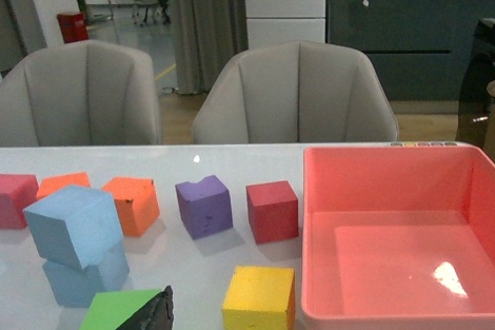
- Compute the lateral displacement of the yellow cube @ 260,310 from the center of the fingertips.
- 4.0 cm to the left
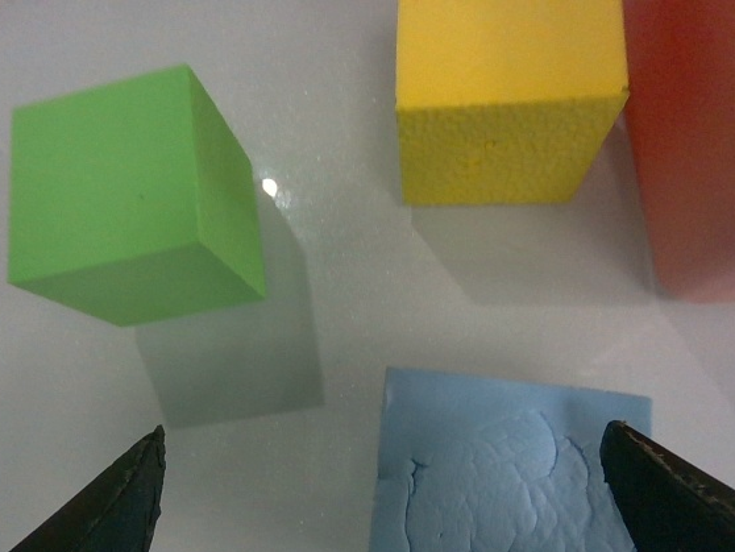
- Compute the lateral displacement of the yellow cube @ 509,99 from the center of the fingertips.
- 4.3 cm to the right
